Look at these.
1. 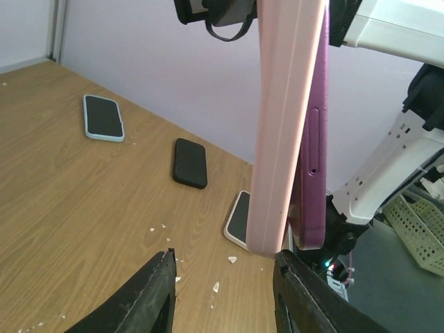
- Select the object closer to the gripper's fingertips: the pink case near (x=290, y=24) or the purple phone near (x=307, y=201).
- The purple phone
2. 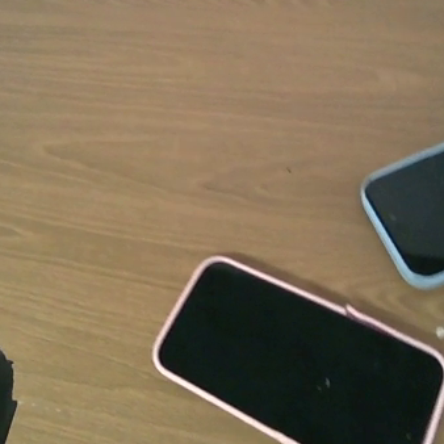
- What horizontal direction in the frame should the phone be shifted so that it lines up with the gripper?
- Left
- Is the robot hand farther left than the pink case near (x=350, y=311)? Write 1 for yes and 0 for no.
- 1
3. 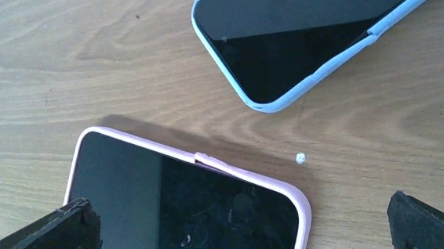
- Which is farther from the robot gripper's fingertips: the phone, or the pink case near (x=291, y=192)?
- The phone
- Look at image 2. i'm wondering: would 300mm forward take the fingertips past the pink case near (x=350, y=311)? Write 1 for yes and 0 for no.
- 1
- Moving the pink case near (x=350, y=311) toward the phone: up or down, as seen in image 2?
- Down
